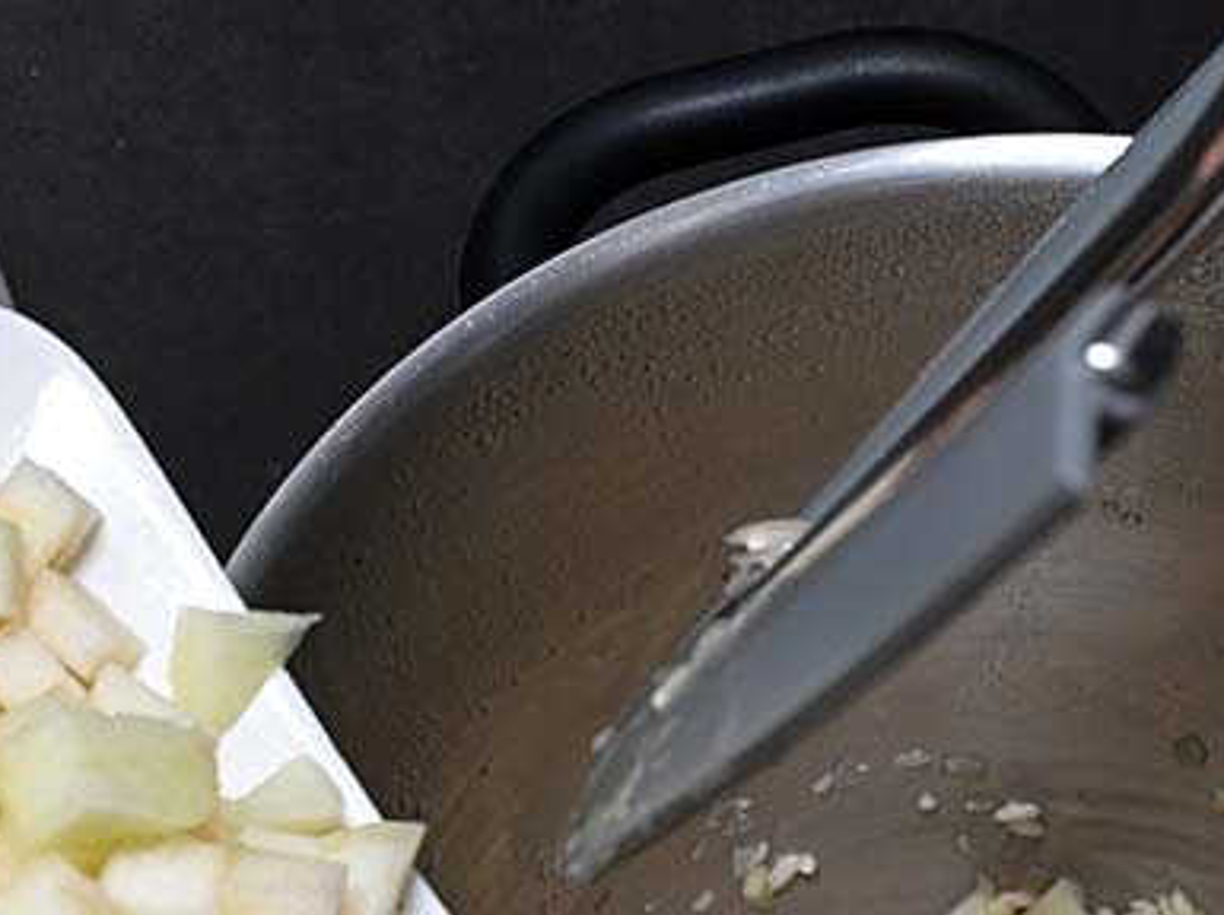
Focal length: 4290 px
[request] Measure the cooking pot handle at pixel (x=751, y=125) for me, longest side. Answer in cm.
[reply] It comes to about 8.2 centimetres.
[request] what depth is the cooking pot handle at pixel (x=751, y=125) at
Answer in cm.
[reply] It's 59.1 centimetres away.
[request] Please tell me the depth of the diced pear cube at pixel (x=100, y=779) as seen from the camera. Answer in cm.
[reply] Close to 51.5 centimetres.
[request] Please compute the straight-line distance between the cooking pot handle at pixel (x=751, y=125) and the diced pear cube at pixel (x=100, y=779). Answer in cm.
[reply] roughly 14.1 centimetres
